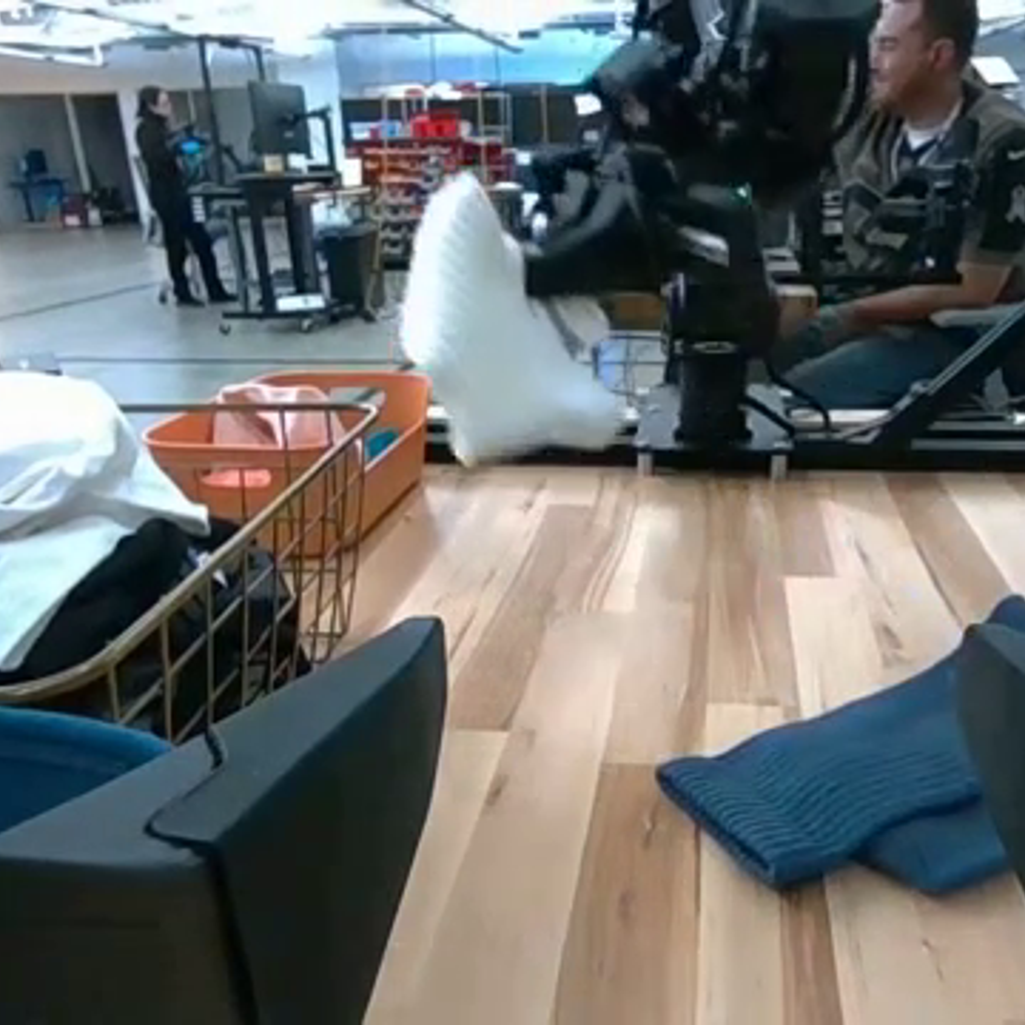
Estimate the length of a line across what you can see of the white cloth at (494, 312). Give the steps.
Actual size ≈ 14.5 cm
Edge pixels: (435, 191), (558, 444)
Size in the image = √((558 - 435)² + (444 - 191)²) = 281 px
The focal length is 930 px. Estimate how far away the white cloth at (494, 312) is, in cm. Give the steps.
Distance from the camera = focal length × actual size / size in the image = 930 × 14.5 / 281 = 48.0 cm
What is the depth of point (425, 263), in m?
0.460
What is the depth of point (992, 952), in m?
0.302
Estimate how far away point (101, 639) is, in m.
0.301
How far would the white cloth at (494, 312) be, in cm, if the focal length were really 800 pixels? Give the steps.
Distance from the camera = focal length × actual size / size in the image = 800 × 14.5 / 281 = 41.3 cm
